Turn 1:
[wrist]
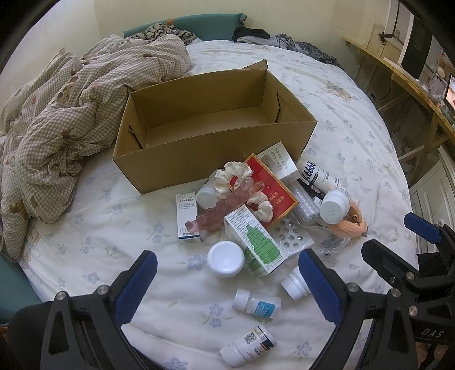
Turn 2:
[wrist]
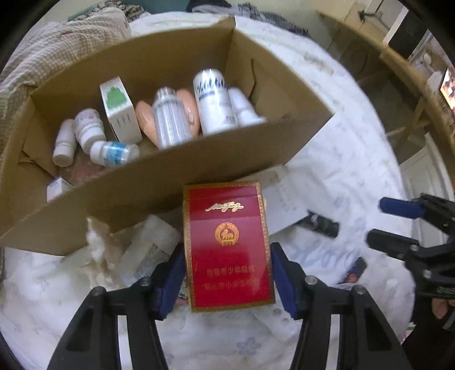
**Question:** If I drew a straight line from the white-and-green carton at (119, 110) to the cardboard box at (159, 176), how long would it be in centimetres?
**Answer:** About 9.9 centimetres

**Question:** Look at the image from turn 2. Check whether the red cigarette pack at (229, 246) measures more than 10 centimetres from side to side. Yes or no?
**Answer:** No

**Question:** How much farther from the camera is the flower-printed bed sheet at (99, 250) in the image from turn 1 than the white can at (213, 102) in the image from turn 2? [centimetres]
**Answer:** 5.9 centimetres

